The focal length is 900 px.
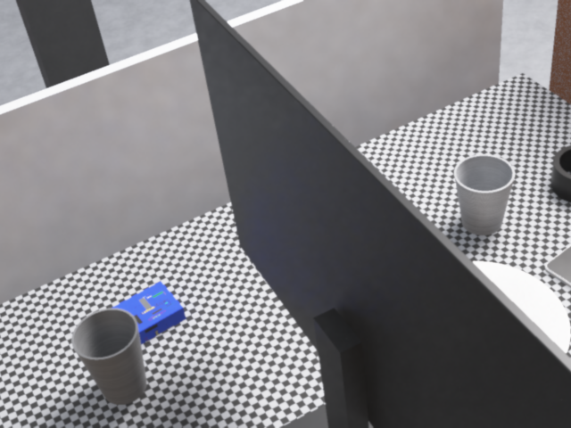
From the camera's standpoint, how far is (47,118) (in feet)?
4.390

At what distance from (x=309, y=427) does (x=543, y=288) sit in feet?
1.286

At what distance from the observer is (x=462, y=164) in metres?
1.362

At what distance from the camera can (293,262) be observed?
1.005 metres

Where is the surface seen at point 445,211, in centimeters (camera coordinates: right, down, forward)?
(25.6, -0.4, 142.7)

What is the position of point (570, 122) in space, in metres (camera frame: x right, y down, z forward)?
(0.499, -0.160, 1.560)

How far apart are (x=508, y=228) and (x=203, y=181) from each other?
523 mm

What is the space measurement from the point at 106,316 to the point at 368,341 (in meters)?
0.455

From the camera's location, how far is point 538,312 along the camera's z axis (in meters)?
1.239

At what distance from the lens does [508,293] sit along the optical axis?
127.4 centimetres

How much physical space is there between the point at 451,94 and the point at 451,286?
115.0 cm

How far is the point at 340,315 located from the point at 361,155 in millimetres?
253

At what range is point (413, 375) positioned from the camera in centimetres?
79.7

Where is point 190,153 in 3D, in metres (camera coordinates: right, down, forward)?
(-0.160, -0.101, 1.507)

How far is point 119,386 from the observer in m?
1.182

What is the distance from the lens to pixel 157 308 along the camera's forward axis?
1.304 metres

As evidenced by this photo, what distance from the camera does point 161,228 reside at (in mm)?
1567
